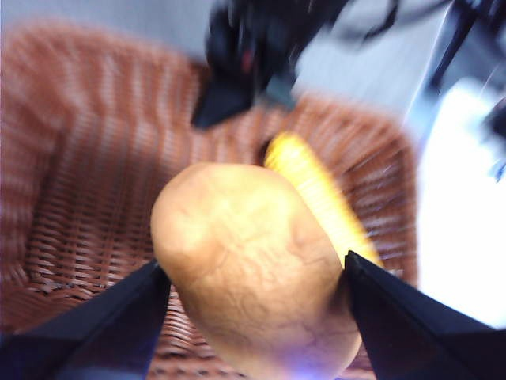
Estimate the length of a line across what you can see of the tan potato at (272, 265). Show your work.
Real size ≈ 5.2 cm
Opposite edges: (186, 313), (327, 236)
Apparent size = √((327 - 186)² + (313 - 236)²) = 161 px
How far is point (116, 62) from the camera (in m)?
0.264
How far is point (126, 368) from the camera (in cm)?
10.4
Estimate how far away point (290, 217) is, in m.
0.113
